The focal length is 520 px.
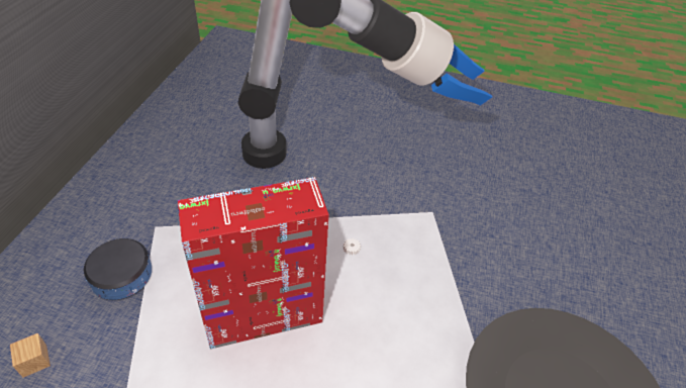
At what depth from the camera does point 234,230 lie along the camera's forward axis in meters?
0.518

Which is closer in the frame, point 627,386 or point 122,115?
point 627,386

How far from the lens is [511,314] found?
71.0 cm

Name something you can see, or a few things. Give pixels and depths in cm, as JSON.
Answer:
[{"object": "block", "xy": [29, 355], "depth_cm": 62.1}, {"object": "can", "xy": [118, 269], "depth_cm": 70.2}, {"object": "box", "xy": [257, 259], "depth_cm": 56.0}]

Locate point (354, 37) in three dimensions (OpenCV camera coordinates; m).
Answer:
(0.014, -0.201, 0.656)

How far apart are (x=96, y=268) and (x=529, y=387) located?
1.930ft

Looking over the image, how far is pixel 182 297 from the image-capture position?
0.719m

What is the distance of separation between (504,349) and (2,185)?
77.9 cm

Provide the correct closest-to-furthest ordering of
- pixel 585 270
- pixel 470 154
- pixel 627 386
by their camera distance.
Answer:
pixel 627 386
pixel 585 270
pixel 470 154

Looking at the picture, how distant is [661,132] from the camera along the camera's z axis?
3.405ft

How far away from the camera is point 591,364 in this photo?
0.683 metres

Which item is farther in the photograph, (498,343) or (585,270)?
(585,270)

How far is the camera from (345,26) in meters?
0.639

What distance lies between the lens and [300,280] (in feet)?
2.017

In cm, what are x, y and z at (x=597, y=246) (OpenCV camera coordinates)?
(40.4, 8.2, 82.8)

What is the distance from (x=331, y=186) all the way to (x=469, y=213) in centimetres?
23.4

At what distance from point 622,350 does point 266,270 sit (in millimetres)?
478

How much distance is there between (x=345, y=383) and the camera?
0.651 meters
